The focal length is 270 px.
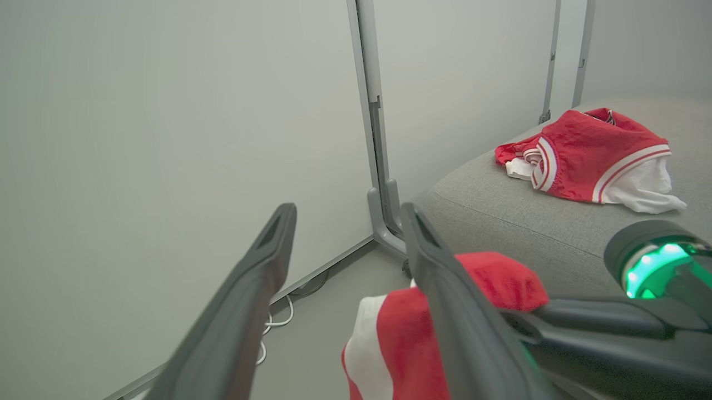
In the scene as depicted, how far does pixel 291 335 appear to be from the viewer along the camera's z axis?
696 mm

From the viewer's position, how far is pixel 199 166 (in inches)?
20.89

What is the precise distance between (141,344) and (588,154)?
90.9 cm

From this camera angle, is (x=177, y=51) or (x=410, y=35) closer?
(x=177, y=51)

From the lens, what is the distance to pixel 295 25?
1.850ft

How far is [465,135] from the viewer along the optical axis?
1.032m

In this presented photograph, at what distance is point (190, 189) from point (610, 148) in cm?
71.8

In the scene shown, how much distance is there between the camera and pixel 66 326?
465 millimetres

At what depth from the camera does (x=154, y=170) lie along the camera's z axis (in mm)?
488

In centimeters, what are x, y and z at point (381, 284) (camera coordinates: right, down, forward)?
(7.5, 27.5, 80.3)

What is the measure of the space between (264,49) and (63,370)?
2.434 ft

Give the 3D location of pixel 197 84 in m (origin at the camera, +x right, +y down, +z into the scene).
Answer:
(-0.293, -0.198, 0.492)

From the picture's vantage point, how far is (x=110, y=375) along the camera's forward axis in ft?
1.742

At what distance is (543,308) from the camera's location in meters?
0.085

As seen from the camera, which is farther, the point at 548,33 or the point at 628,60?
the point at 548,33

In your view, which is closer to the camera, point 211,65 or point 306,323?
point 211,65

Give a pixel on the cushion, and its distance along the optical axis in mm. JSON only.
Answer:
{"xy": [512, 204], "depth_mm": 452}

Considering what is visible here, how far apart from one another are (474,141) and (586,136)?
702mm
